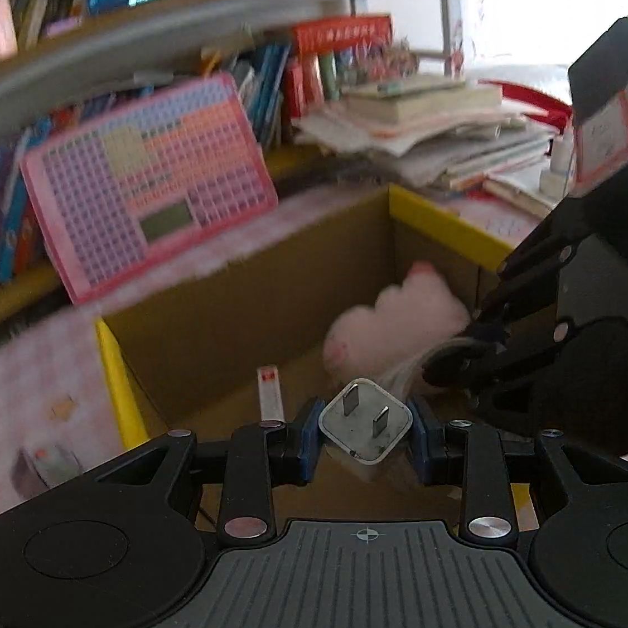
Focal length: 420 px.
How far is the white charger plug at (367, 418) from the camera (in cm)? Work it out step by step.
Real size ≈ 2.4 cm
Endpoints: (339, 449), (390, 395)
Apparent size = √((390 − 339)² + (449 − 395)²) = 74 px
Depth = focal length × real size ÷ apparent size = 420 × 2.4 ÷ 74 = 13.6 cm
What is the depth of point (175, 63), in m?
0.567
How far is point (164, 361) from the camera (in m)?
0.258
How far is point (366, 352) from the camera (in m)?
0.277
